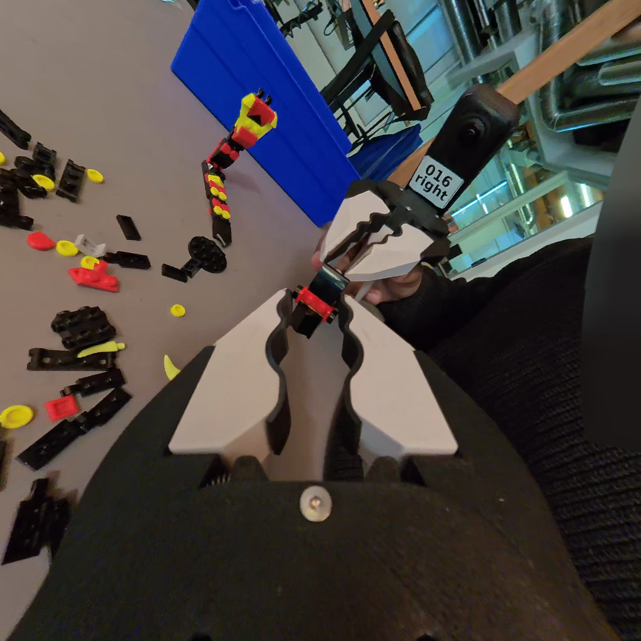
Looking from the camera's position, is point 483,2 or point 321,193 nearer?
point 321,193

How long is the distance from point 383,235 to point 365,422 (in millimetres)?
183

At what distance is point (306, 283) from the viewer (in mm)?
331

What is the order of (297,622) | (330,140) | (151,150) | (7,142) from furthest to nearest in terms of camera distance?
(330,140), (151,150), (7,142), (297,622)

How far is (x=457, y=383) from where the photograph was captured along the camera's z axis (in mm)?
234

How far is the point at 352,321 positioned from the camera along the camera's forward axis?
0.357 feet

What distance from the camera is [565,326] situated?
0.620 ft

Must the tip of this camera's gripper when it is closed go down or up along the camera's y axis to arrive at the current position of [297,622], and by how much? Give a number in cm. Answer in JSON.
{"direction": "down", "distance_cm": 5.7}

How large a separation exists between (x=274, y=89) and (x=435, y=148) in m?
0.218

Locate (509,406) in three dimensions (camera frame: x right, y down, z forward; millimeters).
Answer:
(129, 59, 184)

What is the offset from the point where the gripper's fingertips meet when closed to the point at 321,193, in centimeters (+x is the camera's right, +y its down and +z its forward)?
(0.1, -18.2, 26.2)

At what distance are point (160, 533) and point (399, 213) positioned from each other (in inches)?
8.96

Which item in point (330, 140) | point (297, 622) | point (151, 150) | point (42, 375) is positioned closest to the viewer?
point (297, 622)

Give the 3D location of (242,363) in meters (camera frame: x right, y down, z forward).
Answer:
(-0.025, 0.014, 0.087)

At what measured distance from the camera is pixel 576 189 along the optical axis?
11.157ft

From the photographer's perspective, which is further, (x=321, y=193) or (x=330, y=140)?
(x=321, y=193)

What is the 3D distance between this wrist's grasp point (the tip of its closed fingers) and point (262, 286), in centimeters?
11.9

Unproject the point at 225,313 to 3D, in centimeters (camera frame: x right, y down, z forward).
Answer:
(-7.2, -0.5, 20.2)

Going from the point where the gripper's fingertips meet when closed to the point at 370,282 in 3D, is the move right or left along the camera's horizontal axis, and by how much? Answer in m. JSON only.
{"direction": "right", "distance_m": 0.035}

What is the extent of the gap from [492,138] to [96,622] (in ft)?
0.910

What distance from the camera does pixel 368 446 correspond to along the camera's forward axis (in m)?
0.071

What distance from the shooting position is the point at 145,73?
260 millimetres

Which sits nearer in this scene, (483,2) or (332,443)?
(332,443)

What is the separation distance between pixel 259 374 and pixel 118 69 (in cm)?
31.5

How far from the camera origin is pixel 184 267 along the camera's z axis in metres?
0.189

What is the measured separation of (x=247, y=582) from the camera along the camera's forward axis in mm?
41

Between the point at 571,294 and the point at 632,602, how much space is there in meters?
0.180
